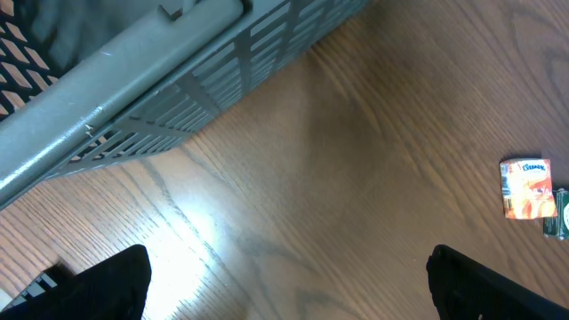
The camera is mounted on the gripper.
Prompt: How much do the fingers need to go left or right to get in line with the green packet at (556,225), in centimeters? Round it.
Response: About 35 centimeters to the right.

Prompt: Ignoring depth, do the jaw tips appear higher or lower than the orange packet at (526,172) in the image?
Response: In the image, the jaw tips appear lower than the orange packet at (526,172).

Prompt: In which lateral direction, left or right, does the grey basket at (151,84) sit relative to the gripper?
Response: Looks like left.

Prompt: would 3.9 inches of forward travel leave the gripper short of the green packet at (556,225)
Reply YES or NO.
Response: YES

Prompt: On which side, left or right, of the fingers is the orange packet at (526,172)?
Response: Right!

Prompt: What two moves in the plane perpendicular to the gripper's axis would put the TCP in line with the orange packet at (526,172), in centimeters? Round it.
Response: Go 30 centimeters to the right and 10 centimeters down.

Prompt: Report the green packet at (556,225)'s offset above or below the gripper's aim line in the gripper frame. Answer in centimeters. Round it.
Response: The up/down offset of the green packet at (556,225) from the tool axis, in the gripper frame, is 17 centimeters down.

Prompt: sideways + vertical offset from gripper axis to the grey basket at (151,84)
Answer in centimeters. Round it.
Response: To center the grey basket at (151,84) on the tool axis, the gripper moves 5 centimeters to the left and 5 centimeters up.

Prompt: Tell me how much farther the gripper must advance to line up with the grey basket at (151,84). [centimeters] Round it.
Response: 5 centimeters forward.

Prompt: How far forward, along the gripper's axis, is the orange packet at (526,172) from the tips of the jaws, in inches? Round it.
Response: 10 inches or so.

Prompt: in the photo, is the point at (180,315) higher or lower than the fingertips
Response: The point at (180,315) is lower in the photo.

